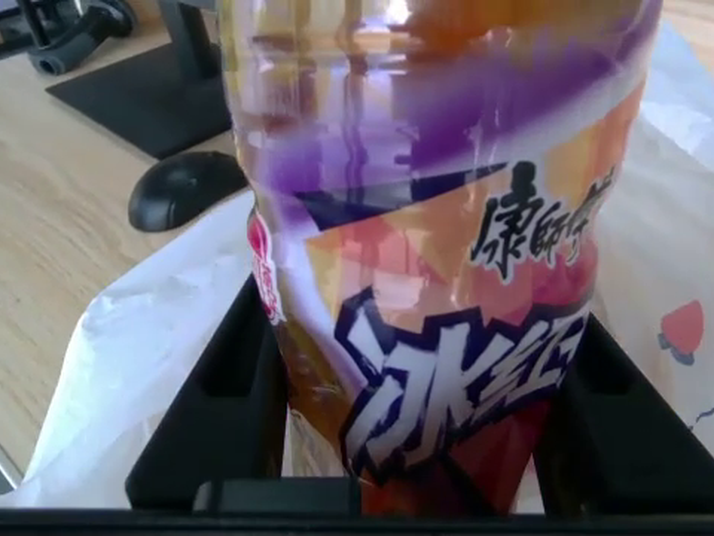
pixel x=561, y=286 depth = 69 millimeters.
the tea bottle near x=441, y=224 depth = 61 millimeters.
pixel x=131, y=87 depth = 460 millimeters.
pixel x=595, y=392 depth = 82 millimeters.
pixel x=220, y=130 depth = 401 millimeters.
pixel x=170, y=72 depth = 482 millimeters.
